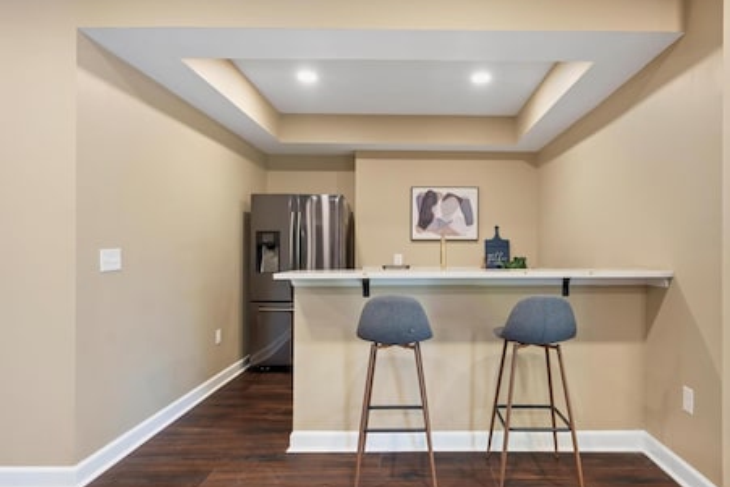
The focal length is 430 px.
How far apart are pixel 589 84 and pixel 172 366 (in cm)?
342

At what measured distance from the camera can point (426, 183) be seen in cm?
481

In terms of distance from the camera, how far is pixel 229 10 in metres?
2.18

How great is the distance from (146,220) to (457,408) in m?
2.24

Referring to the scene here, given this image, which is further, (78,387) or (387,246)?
(387,246)

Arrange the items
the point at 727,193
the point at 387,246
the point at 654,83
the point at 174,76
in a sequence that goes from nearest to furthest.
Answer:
the point at 727,193, the point at 654,83, the point at 174,76, the point at 387,246

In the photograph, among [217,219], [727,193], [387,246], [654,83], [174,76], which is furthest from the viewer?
[387,246]

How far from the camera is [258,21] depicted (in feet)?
7.11

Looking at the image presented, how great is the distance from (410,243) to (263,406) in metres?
2.36

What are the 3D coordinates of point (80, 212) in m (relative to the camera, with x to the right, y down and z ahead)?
(-1.40, -0.15, 2.31)

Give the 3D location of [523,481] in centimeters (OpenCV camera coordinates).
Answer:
(82, 122, 209)

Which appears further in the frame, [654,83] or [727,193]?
[654,83]

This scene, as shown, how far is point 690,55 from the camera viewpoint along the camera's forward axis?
1.92 m

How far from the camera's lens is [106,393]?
8.23 ft

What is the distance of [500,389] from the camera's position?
243 centimetres

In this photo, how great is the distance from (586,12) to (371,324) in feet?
6.14

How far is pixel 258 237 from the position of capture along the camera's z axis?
14.2 ft

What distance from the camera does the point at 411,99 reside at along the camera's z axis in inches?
151

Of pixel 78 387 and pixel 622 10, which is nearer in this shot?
pixel 622 10

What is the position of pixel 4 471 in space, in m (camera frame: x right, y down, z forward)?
(-1.75, 1.12, 2.31)

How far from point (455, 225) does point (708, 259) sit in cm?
306

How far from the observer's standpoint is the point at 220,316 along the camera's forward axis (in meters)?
3.93

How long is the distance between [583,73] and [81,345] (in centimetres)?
317
